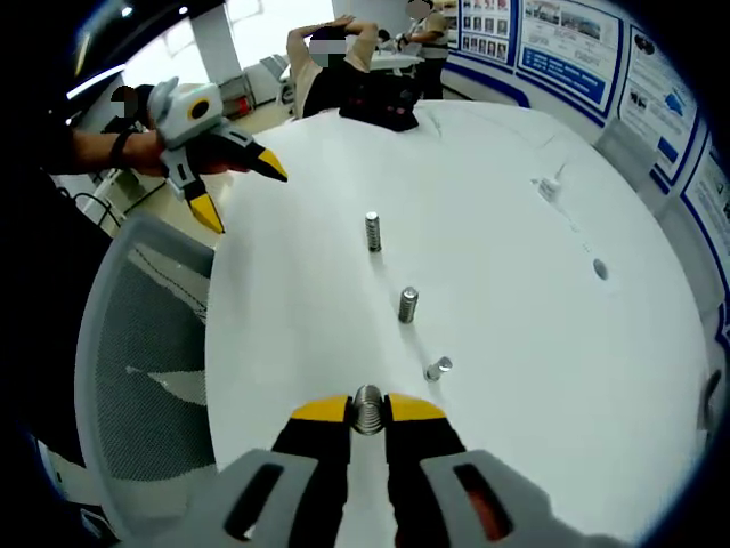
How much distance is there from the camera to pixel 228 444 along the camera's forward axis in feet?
0.613

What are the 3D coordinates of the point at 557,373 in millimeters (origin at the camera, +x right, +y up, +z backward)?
(214, -104, -196)

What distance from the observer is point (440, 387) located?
211 mm

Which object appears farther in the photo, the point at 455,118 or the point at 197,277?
the point at 455,118

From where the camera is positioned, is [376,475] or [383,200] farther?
[383,200]

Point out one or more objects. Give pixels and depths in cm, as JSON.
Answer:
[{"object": "small spring", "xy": [366, 410], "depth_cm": 10.2}]

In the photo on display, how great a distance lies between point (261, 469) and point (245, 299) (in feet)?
0.877

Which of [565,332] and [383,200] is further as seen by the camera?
[383,200]

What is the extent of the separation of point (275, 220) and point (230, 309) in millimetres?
154

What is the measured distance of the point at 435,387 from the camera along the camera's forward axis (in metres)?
0.211

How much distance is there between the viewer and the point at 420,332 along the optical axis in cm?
24.1

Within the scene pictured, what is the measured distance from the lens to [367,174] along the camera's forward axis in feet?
1.258

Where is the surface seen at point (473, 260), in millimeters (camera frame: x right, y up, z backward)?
(131, 27, -279)

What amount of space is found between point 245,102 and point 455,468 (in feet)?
15.501

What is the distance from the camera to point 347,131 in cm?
48.6

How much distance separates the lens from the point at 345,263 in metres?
0.292

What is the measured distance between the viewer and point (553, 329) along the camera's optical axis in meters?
0.223

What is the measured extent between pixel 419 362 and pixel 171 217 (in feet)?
8.627
